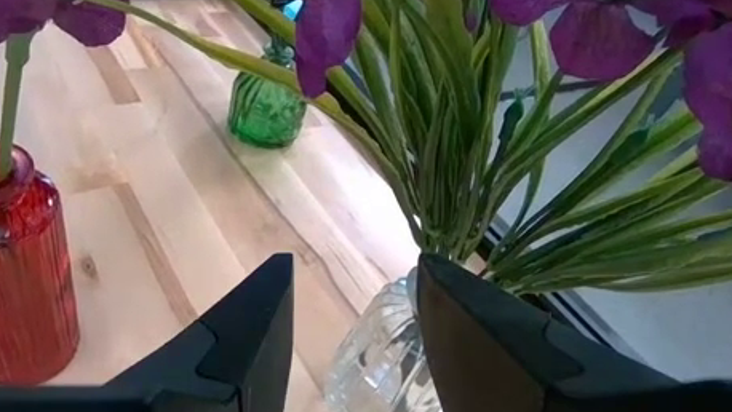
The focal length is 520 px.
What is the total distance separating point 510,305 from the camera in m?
0.082

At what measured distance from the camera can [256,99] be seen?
1.398ft

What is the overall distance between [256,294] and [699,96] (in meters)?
0.078

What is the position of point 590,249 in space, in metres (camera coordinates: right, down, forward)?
(0.069, 0.014, 0.169)

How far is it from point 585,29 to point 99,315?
0.995 ft

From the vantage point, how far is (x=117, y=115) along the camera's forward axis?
0.426 metres

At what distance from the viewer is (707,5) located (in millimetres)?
77

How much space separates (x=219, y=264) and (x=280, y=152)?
0.140 metres

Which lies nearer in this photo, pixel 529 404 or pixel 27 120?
pixel 529 404

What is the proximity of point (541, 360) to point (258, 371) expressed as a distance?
0.035 metres

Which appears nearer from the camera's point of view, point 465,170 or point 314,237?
point 465,170

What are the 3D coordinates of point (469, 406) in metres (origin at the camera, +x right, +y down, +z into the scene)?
(0.016, 0.031, 0.083)

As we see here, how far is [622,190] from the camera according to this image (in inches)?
6.32

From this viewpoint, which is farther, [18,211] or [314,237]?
[314,237]

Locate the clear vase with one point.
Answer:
(385, 364)

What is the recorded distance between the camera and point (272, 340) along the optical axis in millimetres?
73

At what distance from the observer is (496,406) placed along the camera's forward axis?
7.5cm

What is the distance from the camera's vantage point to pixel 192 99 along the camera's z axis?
1.549 feet
